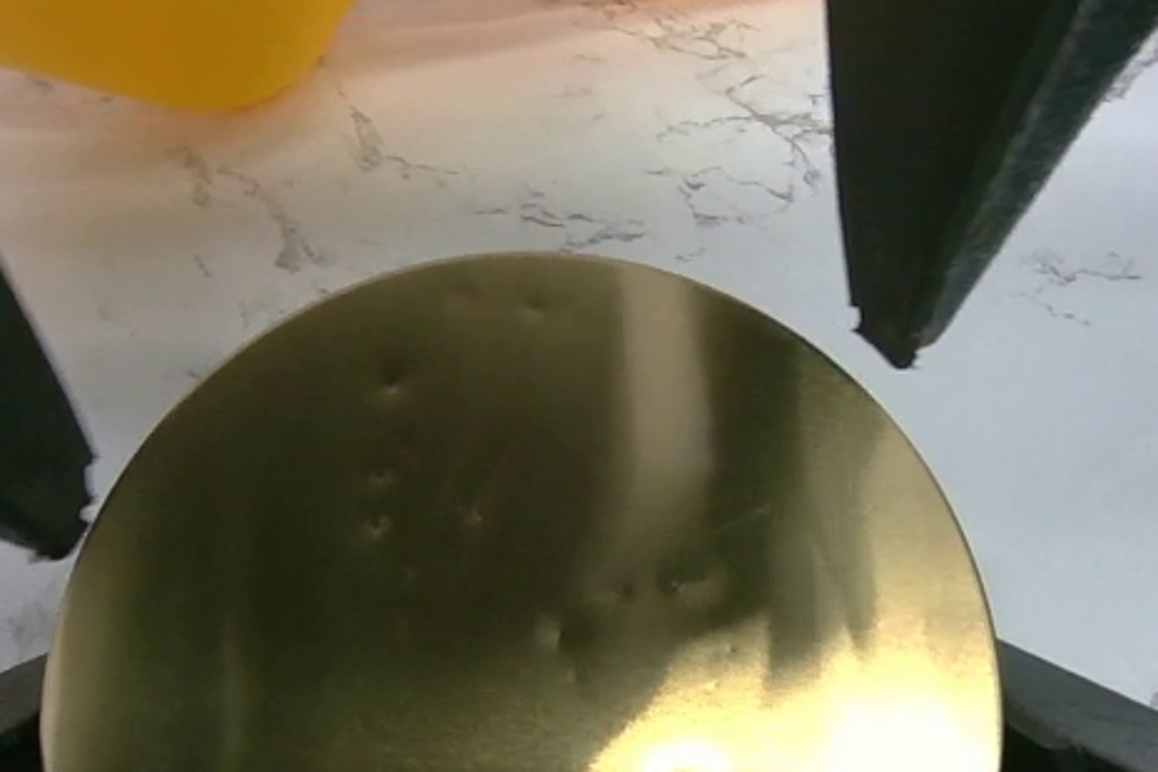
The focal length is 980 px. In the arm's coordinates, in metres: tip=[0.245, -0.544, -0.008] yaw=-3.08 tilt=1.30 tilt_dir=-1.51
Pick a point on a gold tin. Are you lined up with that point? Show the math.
Gold tin: at (521, 603)
Spot straight below the gripper: (535, 580)
Error right in the image ≈ 0.002 m
Error up in the image ≈ -0.022 m
Image right, in the arm's axes = (cos(yaw), sin(yaw)) = (cos(-3.08), sin(-3.08)) = (-0.998, -0.062)
Image up, in the arm's axes = (-sin(yaw), cos(yaw)) = (0.062, -0.998)
Move = error right × image right + error up × image up = 0.002 × (-0.998, -0.062) + (-0.022) × (0.062, -0.998) = (-0.003, 0.022) m
Target = tip + move = (0.245, -0.544) + (-0.003, 0.022) = (0.242, -0.522) m
Distance to move = √((-0.003)² + 0.022²) = 0.022 m
Lined up (within 0.02 m)? 0.022 ≥ 0.02, so no
